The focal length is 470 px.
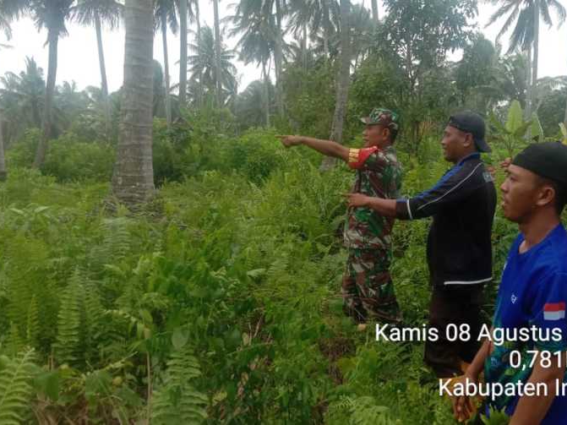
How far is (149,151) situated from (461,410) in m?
5.13

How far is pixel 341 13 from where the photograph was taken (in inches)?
422

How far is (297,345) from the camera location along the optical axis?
2.05 metres

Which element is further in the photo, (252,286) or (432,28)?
(432,28)

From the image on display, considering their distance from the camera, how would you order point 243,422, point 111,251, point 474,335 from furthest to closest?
point 111,251
point 474,335
point 243,422

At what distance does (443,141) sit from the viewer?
9.06 feet

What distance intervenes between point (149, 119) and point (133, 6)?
1352mm

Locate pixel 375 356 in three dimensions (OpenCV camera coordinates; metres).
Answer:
(0.51, 0.79, 2.55)

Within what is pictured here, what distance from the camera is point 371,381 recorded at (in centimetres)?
251

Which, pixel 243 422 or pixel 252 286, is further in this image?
pixel 252 286

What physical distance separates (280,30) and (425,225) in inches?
940

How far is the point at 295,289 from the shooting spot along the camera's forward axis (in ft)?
10.7

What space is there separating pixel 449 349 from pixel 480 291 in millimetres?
411

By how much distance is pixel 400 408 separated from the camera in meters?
2.31

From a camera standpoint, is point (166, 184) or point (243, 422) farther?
point (166, 184)

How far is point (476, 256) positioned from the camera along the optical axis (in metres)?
2.70

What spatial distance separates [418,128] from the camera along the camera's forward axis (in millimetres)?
9256

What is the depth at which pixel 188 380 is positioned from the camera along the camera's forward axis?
201 centimetres

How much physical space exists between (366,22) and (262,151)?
22707 mm

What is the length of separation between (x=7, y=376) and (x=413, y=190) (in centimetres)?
500

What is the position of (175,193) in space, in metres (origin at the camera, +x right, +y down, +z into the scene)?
(-1.66, -0.30, 7.36)

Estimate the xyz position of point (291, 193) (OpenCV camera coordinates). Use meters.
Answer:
(0.11, -0.26, 6.35)

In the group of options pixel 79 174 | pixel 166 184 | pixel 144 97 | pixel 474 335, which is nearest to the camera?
pixel 474 335
